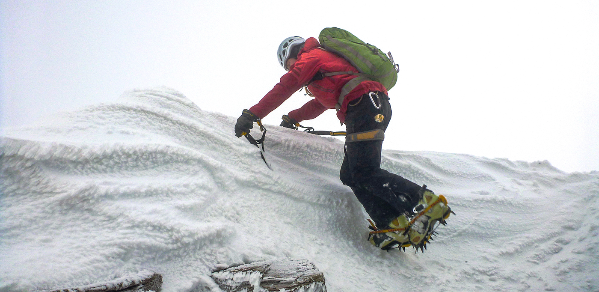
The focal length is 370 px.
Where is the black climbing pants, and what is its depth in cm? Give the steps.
Location: (368, 165)
Edge pixels: (357, 99), (388, 222)
Size in the image = √((388 − 357)² + (222 − 99)²) = 127 px
Physical size ≈ 77.0 cm
Depth = focal length × physical size / size in the image = 370 × 77.0 / 127 = 224.3 cm
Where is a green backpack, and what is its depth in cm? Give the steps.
Location: (359, 60)
Edge pixels: (320, 32), (394, 84)
Size in the image = √((394 − 320)² + (84 − 32)²) = 90 px
Physical size ≈ 59.1 cm
Depth = focal length × physical size / size in the image = 370 × 59.1 / 90 = 243.0 cm
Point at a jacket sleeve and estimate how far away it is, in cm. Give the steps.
Location: (287, 85)
Edge pixels: (256, 115), (317, 58)
Size in the image = √((317 − 256)² + (115 − 58)²) = 83 px
Physical size ≈ 53.6 cm
Depth = focal length × physical size / size in the image = 370 × 53.6 / 83 = 238.9 cm
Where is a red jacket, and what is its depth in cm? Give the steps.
Location: (317, 87)
Edge pixels: (250, 108), (380, 83)
Size in the image = √((380 − 250)² + (108 − 83)²) = 132 px
Physical size ≈ 86.5 cm
Depth = focal length × physical size / size in the image = 370 × 86.5 / 132 = 242.5 cm
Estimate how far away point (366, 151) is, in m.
2.227
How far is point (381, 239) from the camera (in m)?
2.265
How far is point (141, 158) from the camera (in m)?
1.982
